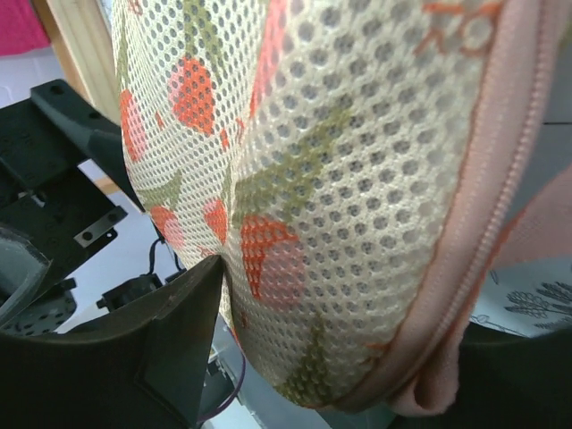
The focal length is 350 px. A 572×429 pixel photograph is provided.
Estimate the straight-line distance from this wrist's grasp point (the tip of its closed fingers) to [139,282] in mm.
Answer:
407

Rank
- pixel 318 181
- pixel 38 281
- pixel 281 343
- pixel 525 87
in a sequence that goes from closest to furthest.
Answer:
pixel 525 87, pixel 318 181, pixel 281 343, pixel 38 281

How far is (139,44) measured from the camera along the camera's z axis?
0.389 ft

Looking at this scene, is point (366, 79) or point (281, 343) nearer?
point (366, 79)

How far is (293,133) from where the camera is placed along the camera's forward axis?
73 mm

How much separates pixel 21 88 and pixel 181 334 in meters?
0.70

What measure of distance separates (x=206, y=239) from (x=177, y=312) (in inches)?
2.17

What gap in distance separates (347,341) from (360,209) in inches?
1.38

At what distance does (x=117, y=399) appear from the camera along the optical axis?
2.43 inches

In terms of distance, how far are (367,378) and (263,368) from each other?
4.6 centimetres

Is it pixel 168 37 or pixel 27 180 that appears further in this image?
pixel 27 180

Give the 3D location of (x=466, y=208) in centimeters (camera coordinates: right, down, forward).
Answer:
(3.2, -0.2, 6.3)

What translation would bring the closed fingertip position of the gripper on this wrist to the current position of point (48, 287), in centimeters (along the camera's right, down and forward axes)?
(-13.0, 1.9, 4.3)

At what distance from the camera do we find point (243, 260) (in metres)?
0.10

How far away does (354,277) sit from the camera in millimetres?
79

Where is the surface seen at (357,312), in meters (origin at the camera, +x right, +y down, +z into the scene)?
(0.016, 0.022, 0.081)

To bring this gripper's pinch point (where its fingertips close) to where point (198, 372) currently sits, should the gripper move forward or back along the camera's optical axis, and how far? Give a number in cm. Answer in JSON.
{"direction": "back", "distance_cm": 3.9}

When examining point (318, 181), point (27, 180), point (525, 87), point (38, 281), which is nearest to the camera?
point (525, 87)

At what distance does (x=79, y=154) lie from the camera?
227mm

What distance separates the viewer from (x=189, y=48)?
0.344 feet

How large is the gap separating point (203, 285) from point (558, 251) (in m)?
0.11

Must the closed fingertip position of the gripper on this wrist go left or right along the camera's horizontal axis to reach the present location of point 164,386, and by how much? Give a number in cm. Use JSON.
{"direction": "left", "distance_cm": 2.7}

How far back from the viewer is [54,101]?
8.44 inches

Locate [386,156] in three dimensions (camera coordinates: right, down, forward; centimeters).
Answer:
(1.9, -1.2, 6.6)

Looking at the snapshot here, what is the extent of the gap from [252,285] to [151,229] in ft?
2.46

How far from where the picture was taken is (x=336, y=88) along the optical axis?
0.213 feet

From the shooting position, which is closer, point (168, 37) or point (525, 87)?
point (525, 87)
